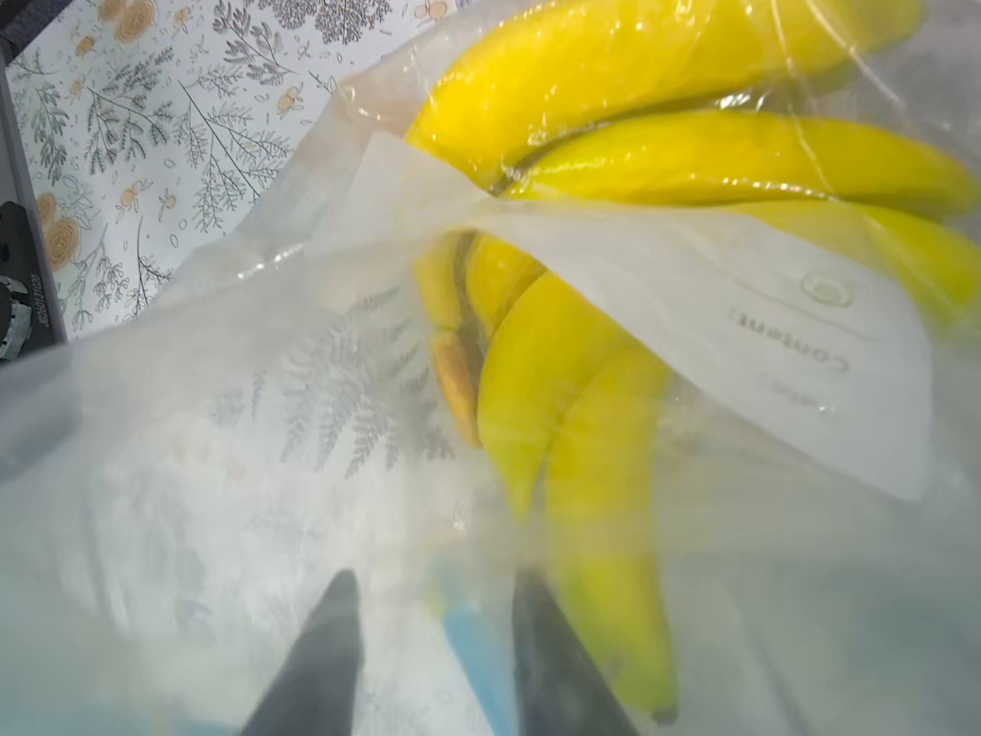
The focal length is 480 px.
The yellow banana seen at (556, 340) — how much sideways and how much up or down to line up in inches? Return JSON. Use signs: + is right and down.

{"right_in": 1.7, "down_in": -0.4}

